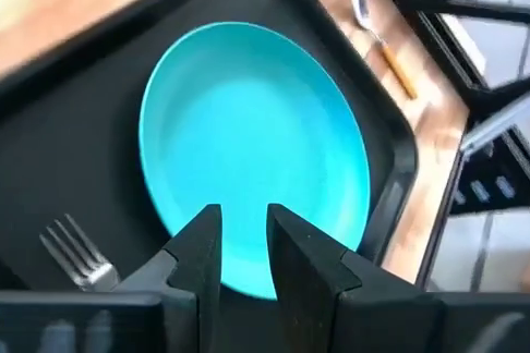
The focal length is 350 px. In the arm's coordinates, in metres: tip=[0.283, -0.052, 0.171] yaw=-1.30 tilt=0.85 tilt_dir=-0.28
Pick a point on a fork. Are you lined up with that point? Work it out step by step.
Fork: pixel (91, 271)
Spot straight below the gripper: (105, 259)
Gap right in the image ≈ -0.010 m
Gap up in the image ≈ -0.009 m
Image right, in the arm's axes = (cos(yaw), sin(yaw)) = (cos(-1.30), sin(-1.30)) = (0.267, -0.964)
Image up, in the arm's axes = (-sin(yaw), cos(yaw)) = (0.964, 0.267)
Move = gap right * image right + gap up * image up = -0.010 * (0.267, -0.964) + (-0.009) * (0.964, 0.267) = (-0.011, 0.007) m
New position = tip + move = (0.283, -0.052) + (-0.011, 0.007) = (0.272, -0.045) m
Distance to move = sqrt((-0.011)^2 + 0.007^2) = 0.013 m
Lined up (within 0.02 m)? 0.013 < 0.02, so yes
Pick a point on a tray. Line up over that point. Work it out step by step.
Tray: pixel (25, 157)
Spot straight below the gripper: (105, 259)
Gap right in the image ≈ -0.063 m
Gap up in the image ≈ 0.066 m
Image right, in the arm's axes = (cos(yaw), sin(yaw)) = (cos(-1.30), sin(-1.30)) = (0.267, -0.964)
Image up, in the arm's axes = (-sin(yaw), cos(yaw)) = (0.964, 0.267)
Move = gap right * image right + gap up * image up = -0.063 * (0.267, -0.964) + 0.066 * (0.964, 0.267) = (0.047, 0.078) m
New position = tip + move = (0.283, -0.052) + (0.047, 0.078) = (0.330, 0.026) m
Distance to move = sqrt(0.047^2 + 0.078^2) = 0.091 m
Already lined up (within 0.02 m)? 0.091 >= 0.02, so no
